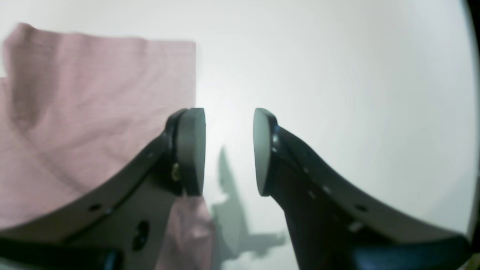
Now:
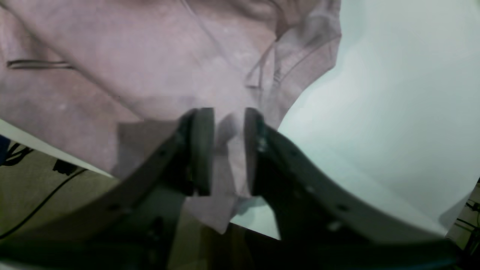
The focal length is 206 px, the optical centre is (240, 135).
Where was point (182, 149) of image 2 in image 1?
on the gripper
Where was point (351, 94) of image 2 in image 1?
out of view
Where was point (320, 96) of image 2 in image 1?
out of view
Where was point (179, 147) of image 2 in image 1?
on the gripper
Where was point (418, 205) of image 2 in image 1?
out of view
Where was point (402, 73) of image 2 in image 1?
out of view
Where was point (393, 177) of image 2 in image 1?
out of view
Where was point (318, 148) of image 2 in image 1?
out of view
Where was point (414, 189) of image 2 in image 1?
out of view
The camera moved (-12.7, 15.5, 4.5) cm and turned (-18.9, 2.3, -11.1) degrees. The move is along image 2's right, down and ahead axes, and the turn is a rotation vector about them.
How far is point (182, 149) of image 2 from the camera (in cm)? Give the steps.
In image 1: it moves with the camera, so can't triangulate
Depth ~ 8.5 cm
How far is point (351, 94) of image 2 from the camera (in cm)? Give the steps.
In image 1: out of view, so can't triangulate
Depth ~ 19.9 cm
